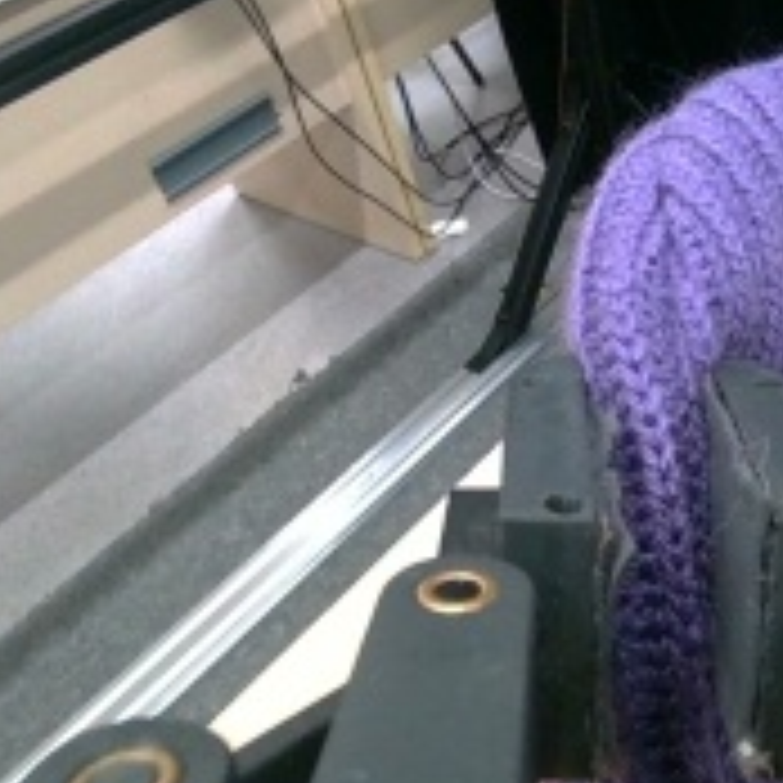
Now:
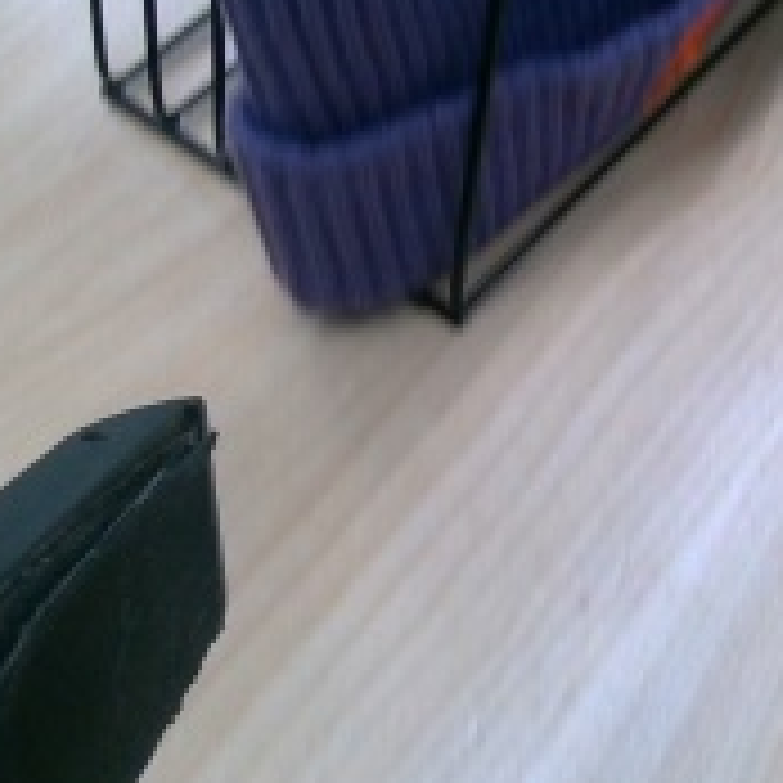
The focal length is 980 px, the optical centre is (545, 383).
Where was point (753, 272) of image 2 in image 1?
out of view
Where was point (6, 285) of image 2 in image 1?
out of view
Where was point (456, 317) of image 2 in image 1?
out of view
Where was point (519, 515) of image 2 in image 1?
out of view
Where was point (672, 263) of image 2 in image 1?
out of view
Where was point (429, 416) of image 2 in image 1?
out of view
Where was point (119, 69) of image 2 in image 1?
out of view
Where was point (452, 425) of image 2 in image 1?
out of view
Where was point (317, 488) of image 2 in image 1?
out of view
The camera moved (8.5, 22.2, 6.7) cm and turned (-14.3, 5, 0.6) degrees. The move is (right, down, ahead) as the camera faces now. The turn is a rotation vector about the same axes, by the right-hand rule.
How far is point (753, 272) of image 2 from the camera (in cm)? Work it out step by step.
Match in image 1: out of view, so can't triangulate
Estimated depth ≈ 24.4 cm
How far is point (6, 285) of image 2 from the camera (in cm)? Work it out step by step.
Match in image 1: out of view, so can't triangulate
Estimated depth ≈ 27.7 cm
